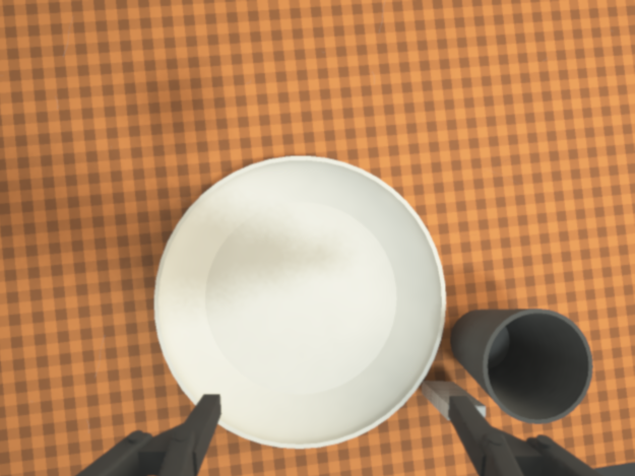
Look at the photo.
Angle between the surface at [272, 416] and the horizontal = 30°
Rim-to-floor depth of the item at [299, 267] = 2.2 cm
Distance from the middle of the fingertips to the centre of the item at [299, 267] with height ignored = 2.3 cm
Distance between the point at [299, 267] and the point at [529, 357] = 19.9 cm
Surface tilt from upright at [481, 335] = 9°
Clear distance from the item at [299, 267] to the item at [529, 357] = 1.5 cm
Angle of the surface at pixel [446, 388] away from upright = 0°
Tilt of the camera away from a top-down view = 5°
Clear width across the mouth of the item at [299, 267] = 22.1 cm
